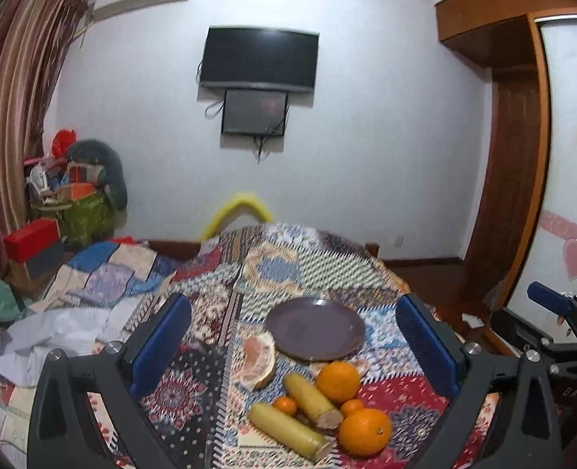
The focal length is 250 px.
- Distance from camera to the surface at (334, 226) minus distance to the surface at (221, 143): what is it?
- ~0.32 metres
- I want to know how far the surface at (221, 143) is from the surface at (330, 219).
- ~0.92 metres
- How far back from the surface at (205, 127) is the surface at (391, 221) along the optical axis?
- ~0.43 metres
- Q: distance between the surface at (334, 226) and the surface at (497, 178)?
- ~1.58 metres
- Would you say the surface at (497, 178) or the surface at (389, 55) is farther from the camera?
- the surface at (497, 178)
